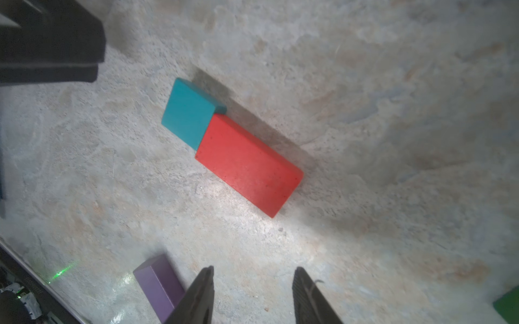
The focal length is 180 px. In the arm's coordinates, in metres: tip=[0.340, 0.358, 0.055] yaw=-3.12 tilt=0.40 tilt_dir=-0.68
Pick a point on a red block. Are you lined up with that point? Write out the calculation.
Red block: pixel (248, 165)
Where the gripper would land: (270, 234)
Gap right in the picture ≈ -0.010 m
Gap up in the picture ≈ 0.049 m
Picture right, in the arm's axes = (cos(yaw), sin(yaw)) = (cos(-3.12), sin(-3.12)) = (-1.000, -0.022)
Picture up, in the arm's axes = (-sin(yaw), cos(yaw)) = (0.022, -1.000)
Move = gap right × picture right + gap up × picture up = -0.010 × (-1.000, -0.022) + 0.049 × (0.022, -1.000) = (0.011, -0.049) m
Goal = tip + move = (0.340, 0.358) + (0.011, -0.049) = (0.351, 0.309) m
Length of the move = √(0.011² + (-0.049)²) = 0.050 m
Lined up (within 0.02 m)? 0.050 ≥ 0.02, so no
